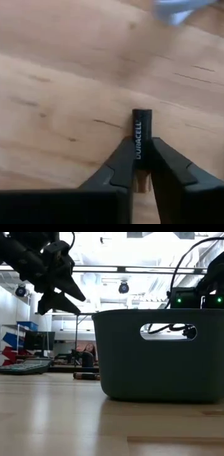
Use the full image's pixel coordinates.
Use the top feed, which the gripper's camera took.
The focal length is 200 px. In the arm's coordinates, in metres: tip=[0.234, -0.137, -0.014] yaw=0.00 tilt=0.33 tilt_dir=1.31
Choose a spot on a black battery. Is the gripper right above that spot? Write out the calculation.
Black battery: pixel (141, 129)
Going straight down, the gripper lands at: (143, 146)
Offset right in the image ≈ -0.002 m
Offset up in the image ≈ 0.010 m
Image right, in the arm's axes = (cos(yaw), sin(yaw)) = (cos(0.00), sin(0.00)) = (1.000, 0.000)
Image up, in the arm's axes = (-sin(yaw), cos(yaw)) = (0.000, 1.000)
Move = offset right × image right + offset up × image up = -0.002 × (1.000, 0.000) + 0.010 × (0.000, 1.000) = (-0.002, 0.010) m
New position = tip + move = (0.234, -0.137) + (-0.002, 0.010) = (0.232, -0.127) m
Length of the move = √((-0.002)² + 0.010²) = 0.010 m
Lined up (within 0.02 m)? 0.010 < 0.02, so yes
